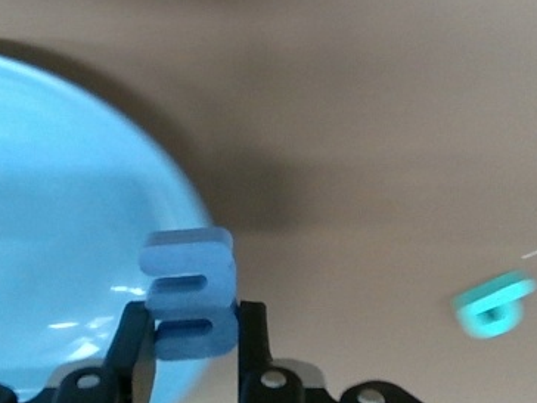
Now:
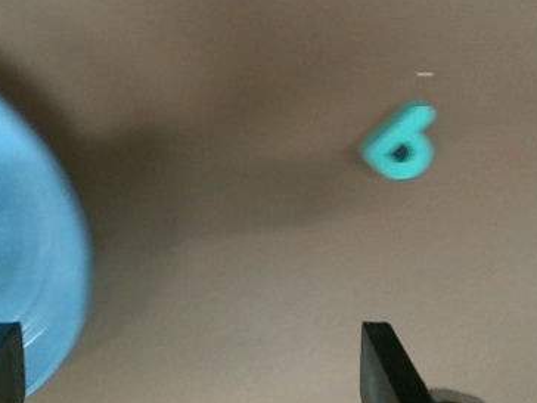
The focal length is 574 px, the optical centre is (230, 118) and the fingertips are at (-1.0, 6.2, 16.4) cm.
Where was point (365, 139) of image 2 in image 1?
[461, 296]
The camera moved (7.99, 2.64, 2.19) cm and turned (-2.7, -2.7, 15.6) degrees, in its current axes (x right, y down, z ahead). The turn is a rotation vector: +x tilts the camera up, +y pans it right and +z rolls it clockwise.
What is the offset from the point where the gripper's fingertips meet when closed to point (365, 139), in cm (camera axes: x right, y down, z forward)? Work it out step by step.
Match in image 1: (461, 296)
Lens distortion: small
With the camera's turn undone = (461, 296) rotated by (2.7, 2.7, -15.6) degrees = (527, 198)
Disparity in x = 527 - 365 = 162 px
Pixels from centre = 527 - 230 = 297 px
Depth = (focal length · move right - pixels from centre · move ahead) / disparity = (574 · 7.99 - 297 · 2.19) / 162 = (4586.26 - 650.43) / 162 = 3935.83 / 162 = 24.3 cm
Right of the camera = (x - centre x) · depth / focal length = (365 - 230) · 24.3 / 574 = 5.7 cm
Down from the camera = (y - centre y) · depth / focal length = (139 - 118) · 24.3 / 574 = 0.9 cm
From the fingertips = (right, down, depth) - fingertips = (5.7, 0.9, 24.3) - (-1.0, 6.2, 16.4) = (6.7, -5.3, 7.9) cm
Would the fingertips close on that exact spot? no
